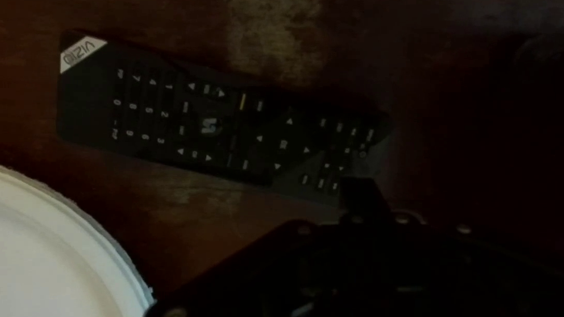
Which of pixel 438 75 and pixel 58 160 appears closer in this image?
pixel 438 75

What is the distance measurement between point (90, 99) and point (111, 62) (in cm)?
2.2

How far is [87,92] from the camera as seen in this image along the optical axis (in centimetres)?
18.5

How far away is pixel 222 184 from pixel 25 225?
0.364 ft

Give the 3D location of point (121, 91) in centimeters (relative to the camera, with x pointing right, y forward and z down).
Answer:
(-7.7, 18.4, -3.2)

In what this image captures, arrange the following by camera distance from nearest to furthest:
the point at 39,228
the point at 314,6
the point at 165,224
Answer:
1. the point at 314,6
2. the point at 39,228
3. the point at 165,224

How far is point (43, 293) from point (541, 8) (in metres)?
0.323

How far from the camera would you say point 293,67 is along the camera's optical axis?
0.204m

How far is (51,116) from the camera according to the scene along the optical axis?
0.716ft

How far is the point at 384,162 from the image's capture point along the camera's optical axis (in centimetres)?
22.5

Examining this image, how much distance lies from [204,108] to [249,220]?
88mm

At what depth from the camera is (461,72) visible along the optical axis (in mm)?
203

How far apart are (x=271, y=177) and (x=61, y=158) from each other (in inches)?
5.00

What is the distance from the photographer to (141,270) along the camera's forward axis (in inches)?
10.29

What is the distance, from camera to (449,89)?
206 millimetres

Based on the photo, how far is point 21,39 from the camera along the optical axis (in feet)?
0.662

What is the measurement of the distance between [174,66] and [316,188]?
0.316 ft

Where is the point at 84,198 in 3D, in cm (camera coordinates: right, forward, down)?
(-12.2, 23.9, 2.5)

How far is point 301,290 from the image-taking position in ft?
0.402

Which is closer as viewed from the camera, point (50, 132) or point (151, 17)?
point (151, 17)

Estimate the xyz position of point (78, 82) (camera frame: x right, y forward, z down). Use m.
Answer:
(-0.097, 0.183, -0.036)

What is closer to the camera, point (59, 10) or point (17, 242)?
point (59, 10)

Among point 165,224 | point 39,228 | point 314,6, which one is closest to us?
point 314,6
